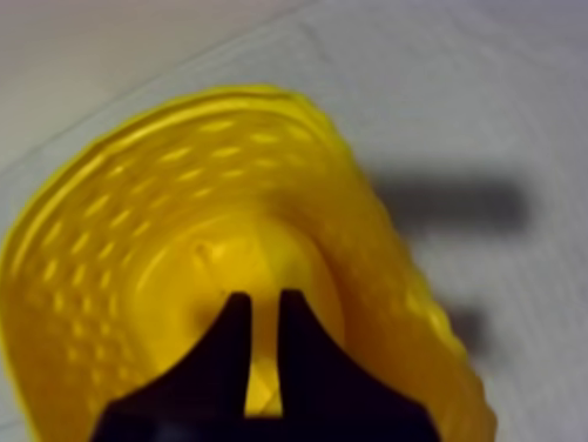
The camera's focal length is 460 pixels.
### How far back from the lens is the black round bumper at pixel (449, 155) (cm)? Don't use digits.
not in this picture

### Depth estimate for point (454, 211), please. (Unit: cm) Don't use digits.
twenty-six centimetres

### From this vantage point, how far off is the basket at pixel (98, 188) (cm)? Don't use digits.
twenty-one centimetres

